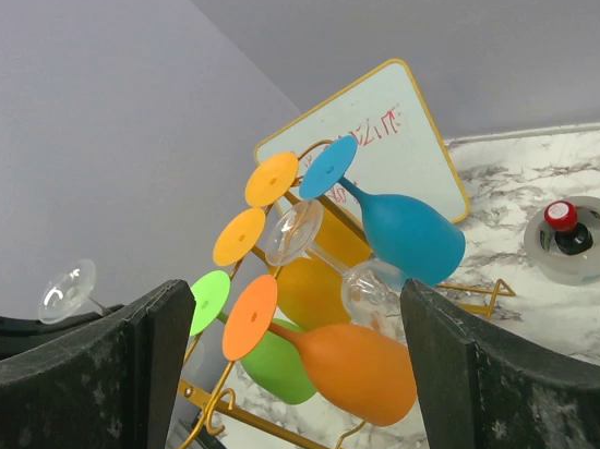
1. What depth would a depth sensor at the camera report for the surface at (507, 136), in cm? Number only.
75
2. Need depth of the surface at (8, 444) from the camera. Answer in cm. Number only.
6
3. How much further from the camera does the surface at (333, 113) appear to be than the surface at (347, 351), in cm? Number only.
39
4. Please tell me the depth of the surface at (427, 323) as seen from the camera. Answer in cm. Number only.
11
